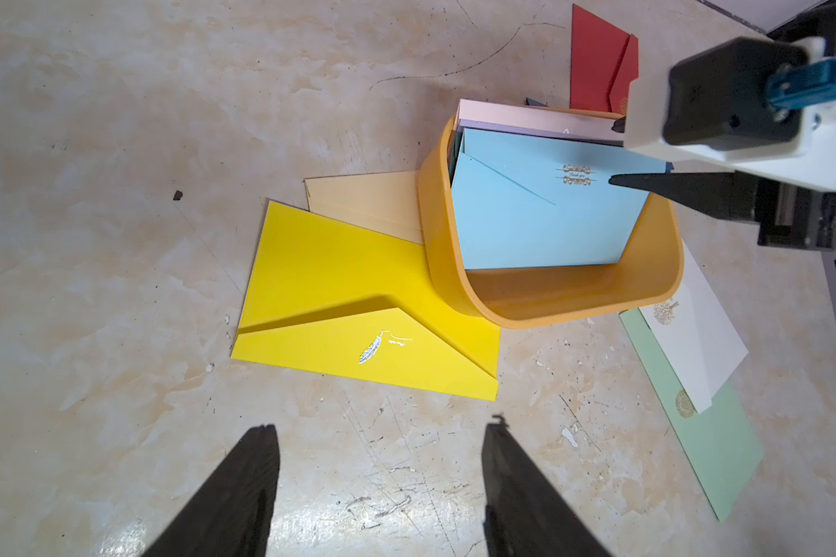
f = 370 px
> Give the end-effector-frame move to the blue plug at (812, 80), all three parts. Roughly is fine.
right 0.16 metres, up 0.07 metres, forward 0.08 metres
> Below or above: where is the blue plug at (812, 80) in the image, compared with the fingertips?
above
